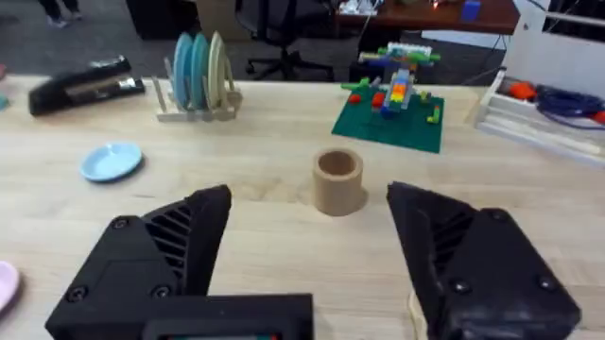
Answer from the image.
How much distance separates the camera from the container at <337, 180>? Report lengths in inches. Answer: I'd say 14.6 inches.
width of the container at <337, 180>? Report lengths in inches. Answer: That'd be about 2.1 inches.
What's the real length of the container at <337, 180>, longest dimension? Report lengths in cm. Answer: Roughly 7.9 centimeters at its longest.
